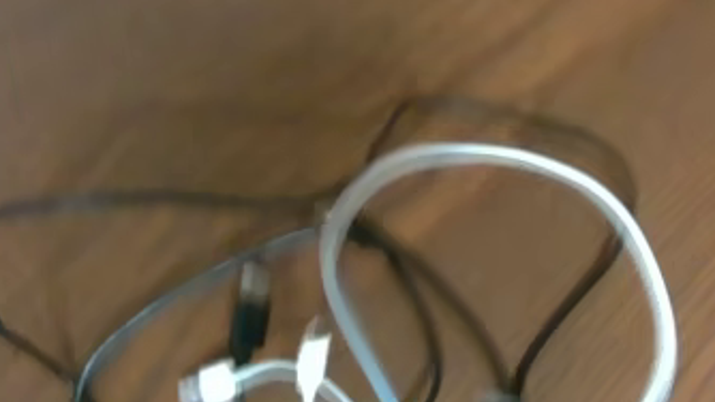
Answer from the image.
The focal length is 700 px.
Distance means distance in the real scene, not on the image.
Find the distance between the spot at [709, 210] and the spot at [116, 336]. -> 262 millimeters
Please report the distance between the lens and the spot at [116, 336]. -> 290 millimeters
From where this photo was taken, how far away is the spot at [709, 210]? -> 301 millimeters
